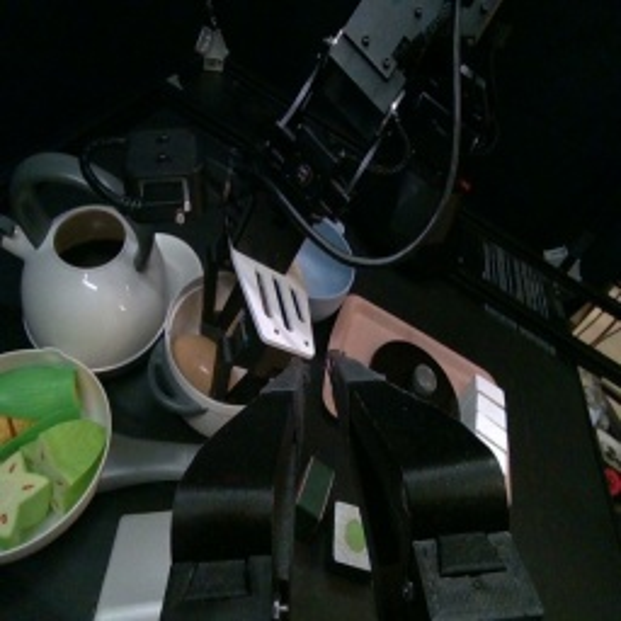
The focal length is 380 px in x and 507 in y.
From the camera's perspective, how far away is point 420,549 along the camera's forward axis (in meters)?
0.070

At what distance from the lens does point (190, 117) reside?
590 millimetres

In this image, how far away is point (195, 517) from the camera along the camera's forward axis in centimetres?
7.0

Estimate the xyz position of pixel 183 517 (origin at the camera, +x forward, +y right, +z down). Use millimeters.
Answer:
(70, -24, 28)

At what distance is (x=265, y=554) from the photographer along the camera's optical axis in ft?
0.228

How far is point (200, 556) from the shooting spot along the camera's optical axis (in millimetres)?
69

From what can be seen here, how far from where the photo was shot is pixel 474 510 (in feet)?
0.233

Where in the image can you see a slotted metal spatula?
(268,304)

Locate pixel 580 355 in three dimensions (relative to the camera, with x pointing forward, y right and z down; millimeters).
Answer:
(587, 420, 49)

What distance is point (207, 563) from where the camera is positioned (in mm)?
69

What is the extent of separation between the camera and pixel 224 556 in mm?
69
